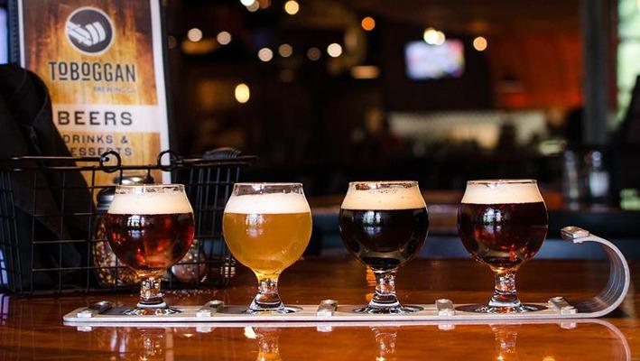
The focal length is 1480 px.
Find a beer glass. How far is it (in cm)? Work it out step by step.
Position in the image: (384, 234)
Edges: (382, 181), (386, 312)
Apparent size = √((386 − 382)² + (312 − 181)²) = 131 px
True size ≈ 9.8 cm
Depth = focal length × true size / apparent size = 1480 × 9.8 / 131 = 110.7 cm
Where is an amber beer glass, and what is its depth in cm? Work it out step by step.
Position in the image: (503, 234)
Edges: (501, 180), (505, 312)
Apparent size = √((505 − 501)² + (312 − 180)²) = 132 px
True size ≈ 9.9 cm
Depth = focal length × true size / apparent size = 1480 × 9.9 / 132 = 111.0 cm
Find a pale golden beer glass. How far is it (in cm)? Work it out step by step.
Position in the image: (267, 235)
Edges: (266, 183), (268, 311)
Apparent size = √((268 − 266)² + (311 − 183)²) = 128 px
True size ≈ 9.6 cm
Depth = focal length × true size / apparent size = 1480 × 9.6 / 128 = 111.0 cm
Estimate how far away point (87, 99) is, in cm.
145.6
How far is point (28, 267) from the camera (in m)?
1.277
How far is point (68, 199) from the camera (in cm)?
132.3
